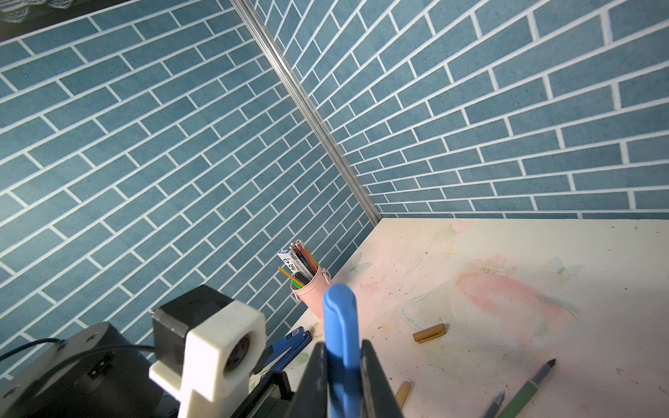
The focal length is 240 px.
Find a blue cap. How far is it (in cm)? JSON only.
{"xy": [340, 318], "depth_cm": 8.2}
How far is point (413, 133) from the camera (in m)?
0.559
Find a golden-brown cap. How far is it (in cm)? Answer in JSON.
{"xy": [429, 333], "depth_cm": 41.4}
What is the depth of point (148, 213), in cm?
55.5
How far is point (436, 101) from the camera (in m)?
0.475
